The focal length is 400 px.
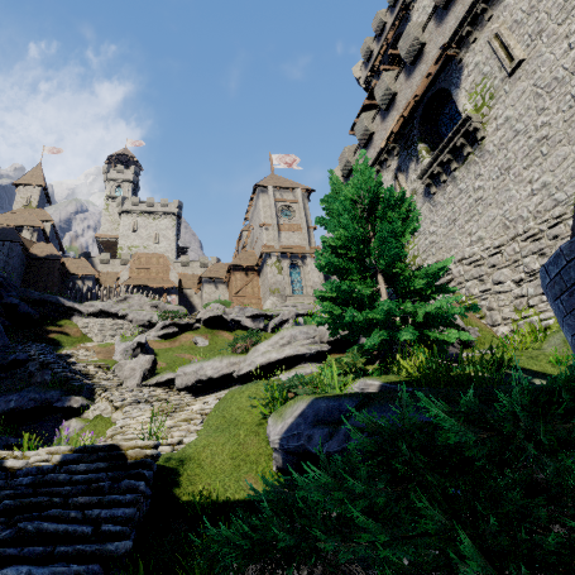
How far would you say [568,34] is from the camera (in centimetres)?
1491

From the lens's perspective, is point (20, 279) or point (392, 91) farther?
point (20, 279)

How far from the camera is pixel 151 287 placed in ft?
143

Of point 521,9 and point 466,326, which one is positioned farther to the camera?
point 521,9

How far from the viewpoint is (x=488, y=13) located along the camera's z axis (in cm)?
1813

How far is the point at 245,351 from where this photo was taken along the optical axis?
18187mm

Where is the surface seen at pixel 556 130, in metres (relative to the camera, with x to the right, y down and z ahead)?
(9.46, -5.63, 15.35)

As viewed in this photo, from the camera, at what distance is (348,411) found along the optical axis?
21.7 feet

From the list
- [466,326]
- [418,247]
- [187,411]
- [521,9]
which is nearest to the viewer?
[187,411]

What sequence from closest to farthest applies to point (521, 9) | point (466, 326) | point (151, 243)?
point (466, 326), point (521, 9), point (151, 243)

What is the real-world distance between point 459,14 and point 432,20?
2.16 metres

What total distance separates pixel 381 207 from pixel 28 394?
1522 cm

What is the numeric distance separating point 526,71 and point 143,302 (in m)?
29.8

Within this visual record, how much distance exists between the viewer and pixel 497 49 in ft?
57.8

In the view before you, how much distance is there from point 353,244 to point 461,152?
1163cm

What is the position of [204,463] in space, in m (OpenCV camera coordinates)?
(-1.78, 3.65, 8.48)

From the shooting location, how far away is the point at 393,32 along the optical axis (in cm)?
3453

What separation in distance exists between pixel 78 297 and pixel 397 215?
31.6 meters

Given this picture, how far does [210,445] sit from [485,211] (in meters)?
15.4

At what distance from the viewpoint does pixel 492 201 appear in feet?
59.5

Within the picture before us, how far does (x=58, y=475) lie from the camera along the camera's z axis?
6.30m

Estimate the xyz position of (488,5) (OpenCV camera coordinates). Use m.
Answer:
(8.68, -12.38, 18.26)

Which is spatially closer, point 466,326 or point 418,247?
point 466,326
